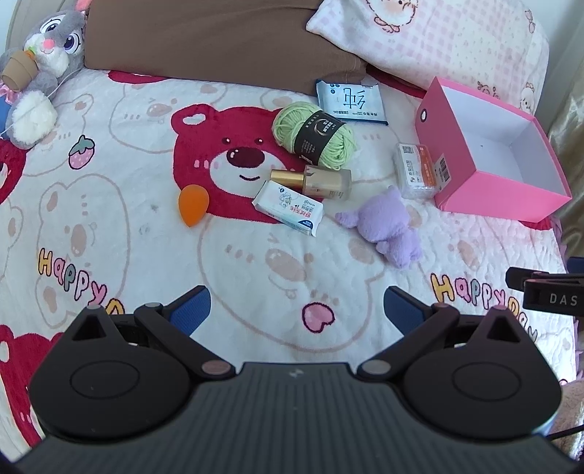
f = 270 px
How long is the small white wipes packet at (276, 201) please?
A. 2.0 cm
B. 4.2 cm
C. 1.0 cm
D. 8.7 cm
Answer: D
Could you tell me how far apart the green yarn at (291, 119) and the purple plush toy at (382, 221) really are?
A. 18.3 cm
B. 29.2 cm
Answer: A
